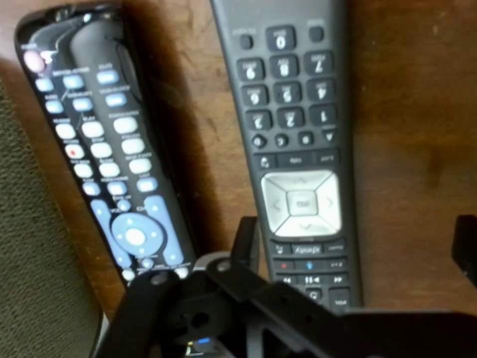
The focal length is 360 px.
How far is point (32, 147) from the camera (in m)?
0.196
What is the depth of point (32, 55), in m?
0.144
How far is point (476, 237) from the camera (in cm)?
14.2
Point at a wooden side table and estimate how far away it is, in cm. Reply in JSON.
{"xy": [466, 125], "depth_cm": 16.3}
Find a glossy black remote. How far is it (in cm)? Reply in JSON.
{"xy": [104, 134], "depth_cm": 15.7}
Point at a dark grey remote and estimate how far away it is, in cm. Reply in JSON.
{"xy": [302, 204], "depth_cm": 16.3}
